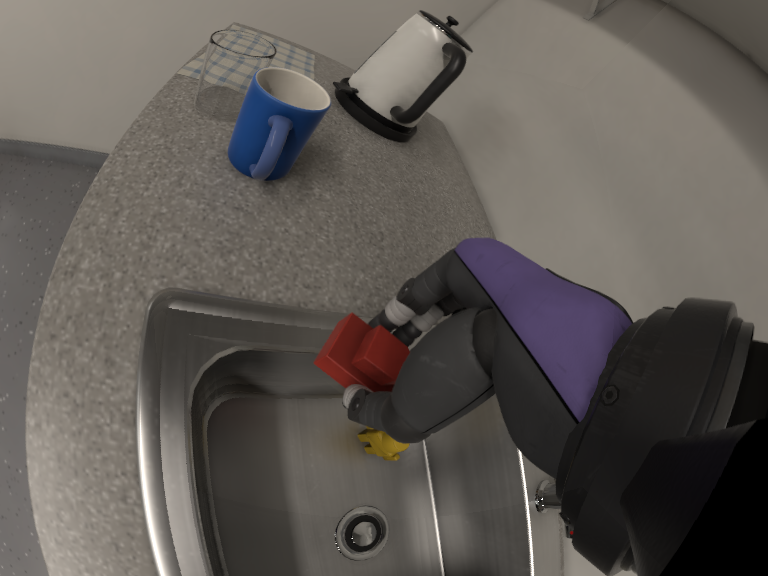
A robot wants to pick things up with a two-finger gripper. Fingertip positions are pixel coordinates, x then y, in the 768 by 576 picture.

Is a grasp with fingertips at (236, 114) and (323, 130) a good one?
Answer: Yes

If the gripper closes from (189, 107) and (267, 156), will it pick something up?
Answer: No

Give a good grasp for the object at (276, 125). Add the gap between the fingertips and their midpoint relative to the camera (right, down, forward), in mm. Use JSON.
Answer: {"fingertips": [[242, 92], [310, 141]], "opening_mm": 90, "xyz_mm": [-101, -161, 228]}

